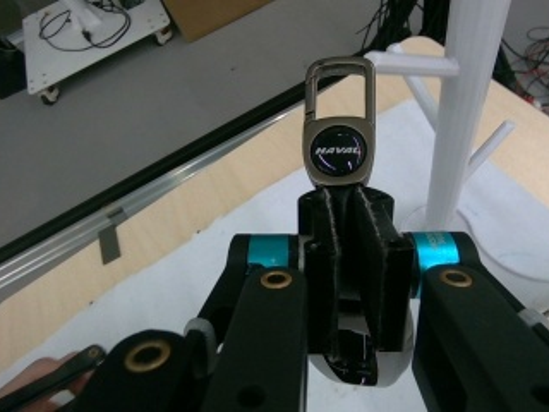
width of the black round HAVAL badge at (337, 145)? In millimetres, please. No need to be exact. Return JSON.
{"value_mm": 16}
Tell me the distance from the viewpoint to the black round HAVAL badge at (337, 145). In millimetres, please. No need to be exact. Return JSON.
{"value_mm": 111}
